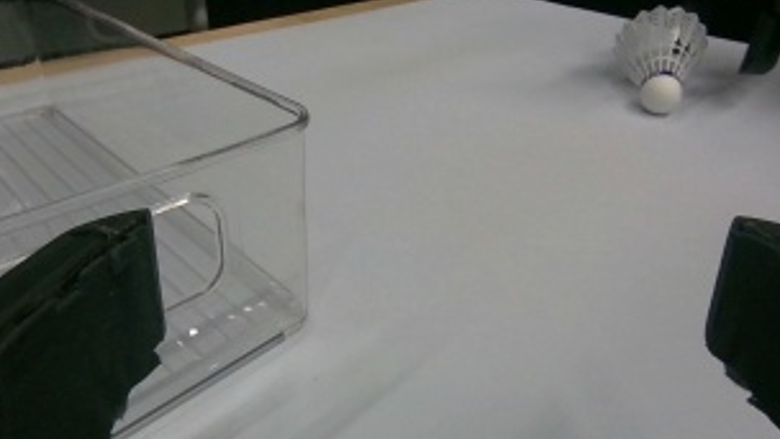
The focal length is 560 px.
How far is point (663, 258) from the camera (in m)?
0.246
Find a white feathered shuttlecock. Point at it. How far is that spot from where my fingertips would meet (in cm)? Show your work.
Where the fingertips would meet: pixel (429, 250), depth: about 11.4 cm
White feathered shuttlecock: pixel (660, 50), depth: about 39.1 cm
Ahead = object depth - fingertip depth = 39.1 - 11.4 = 27.7 cm
Right of the fingertips: about 18.7 cm
Down from the fingertips: about -12.3 cm
Total distance = sqrt(ahead^2 + right^2 + down^2) = sqrt(27.7^2 + 18.7^2 + (-12.3)^2) = 35.6 cm
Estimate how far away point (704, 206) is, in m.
0.284
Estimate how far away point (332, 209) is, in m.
0.265
